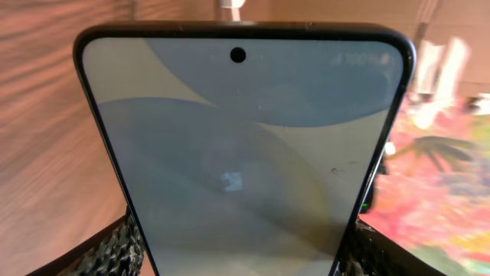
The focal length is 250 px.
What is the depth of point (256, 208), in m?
0.08
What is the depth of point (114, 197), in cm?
24.6
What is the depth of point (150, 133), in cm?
6.7
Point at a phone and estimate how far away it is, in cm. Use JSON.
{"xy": [243, 110], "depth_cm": 6.3}
